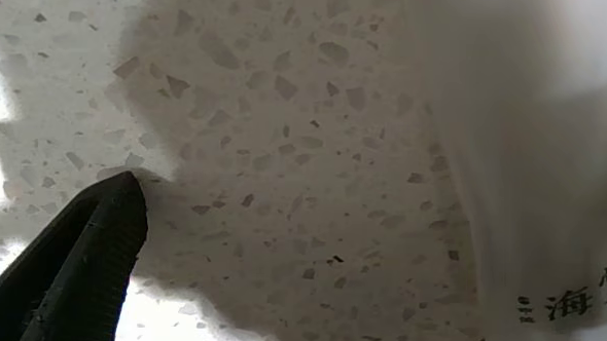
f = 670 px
(1) I need to know which of the spot at column 45, row 331 and the spot at column 292, row 249 is farther from the camera.
Solution: Of the two, the spot at column 45, row 331 and the spot at column 292, row 249, the farther is the spot at column 292, row 249.
(2) The spot at column 547, row 119 — depth?
Solution: The distance from the camera to the spot at column 547, row 119 is 105 millimetres.
(3) What's the distance between the spot at column 487, row 257 and the spot at column 533, row 150?
Solution: Going straight from the spot at column 487, row 257 to the spot at column 533, row 150 covers 27 millimetres.
(4) What's the distance to the spot at column 125, row 153 from the camera position?
Solution: The spot at column 125, row 153 has a depth from the camera of 124 millimetres.
(5) How far is the spot at column 292, row 249 to the spot at column 213, row 289?
Solution: The vector from the spot at column 292, row 249 to the spot at column 213, row 289 has a length of 22 millimetres.
(6) What distance separates the spot at column 533, row 150 from the camera?
Solution: Measured from the camera, the spot at column 533, row 150 is 108 millimetres away.
(7) what depth is the spot at column 213, row 289 at
Solution: The distance between the lens and the spot at column 213, row 289 is 147 millimetres.
(8) How far is the spot at column 547, row 119 away from the spot at column 125, row 153?
Solution: Going straight from the spot at column 547, row 119 to the spot at column 125, row 153 covers 74 millimetres.
